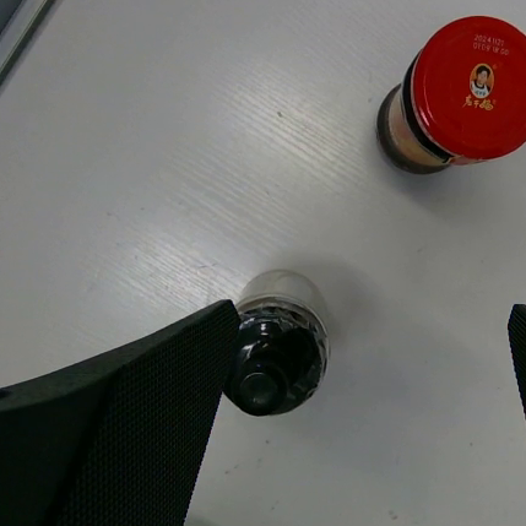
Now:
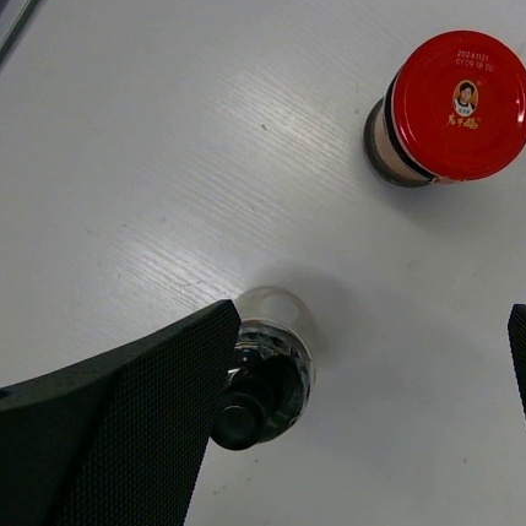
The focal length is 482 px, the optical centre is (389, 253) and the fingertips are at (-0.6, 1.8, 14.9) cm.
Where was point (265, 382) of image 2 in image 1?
[284, 353]
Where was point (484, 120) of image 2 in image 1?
[499, 102]
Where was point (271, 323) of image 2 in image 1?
[289, 299]
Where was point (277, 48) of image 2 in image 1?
[294, 38]
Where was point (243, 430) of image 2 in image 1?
[266, 396]
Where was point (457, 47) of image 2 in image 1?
[475, 31]
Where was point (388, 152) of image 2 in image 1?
[403, 136]
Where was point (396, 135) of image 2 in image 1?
[415, 116]
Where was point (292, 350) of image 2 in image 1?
[310, 324]
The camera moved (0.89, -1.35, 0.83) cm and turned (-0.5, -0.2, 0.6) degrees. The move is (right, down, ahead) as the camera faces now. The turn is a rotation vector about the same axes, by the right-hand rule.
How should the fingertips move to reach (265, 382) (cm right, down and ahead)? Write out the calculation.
Match in image 1: (284, 353)
Lens distortion: small
With the camera's turn undone = (284, 353) rotated by (0.5, 0.2, -0.6) degrees = (287, 350)
Parallax in y = 350 - 382 = -32 px
Pixels from centre = 350 - 253 = 97 px
Depth = (focal length * move down - pixels from centre * move ahead) / parallax = (482 * (-1.35) - 97 * 0.83) / (-32) = (-650.7 - 80.51) / (-32) = -731.21 / (-32) = 22.9 cm
Right of the camera = (x - centre x) * depth / focal length = (265 - 389) * 22.9 / 482 = -5.9 cm
Down from the camera = (y - centre y) * depth / focal length = (382 - 253) * 22.9 / 482 = 6.1 cm
Offset = (right, down, depth) - fingertips = (-5.9, 6.1, 22.9) - (-0.6, 1.8, 14.9) = (-5.3, 4.3, 8.0) cm
Would the fingertips close on that exact spot? no
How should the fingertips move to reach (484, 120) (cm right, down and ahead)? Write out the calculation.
Match in image 1: (499, 102)
Lens distortion: small
With the camera's turn undone = (499, 102) rotated by (0.5, 0.2, -0.6) degrees = (499, 96)
Parallax in y = 96 - 120 = -24 px
Pixels from centre = 96 - 253 = -157 px
Depth = (focal length * move down - pixels from centre * move ahead) / parallax = (482 * (-1.35) - (-157) * 0.83) / (-24) = (-650.7 - (-130.31)) / (-24) = -520.39 / (-24) = 21.7 cm
Right of the camera = (x - centre x) * depth / focal length = (484 - 389) * 21.7 / 482 = 4.3 cm
Down from the camera = (y - centre y) * depth / focal length = (120 - 253) * 21.7 / 482 = -6.0 cm
Offset = (right, down, depth) - fingertips = (4.3, -6.0, 21.7) - (-0.6, 1.8, 14.9) = (4.9, -7.8, 6.8) cm
Would the fingertips close on that exact spot? no
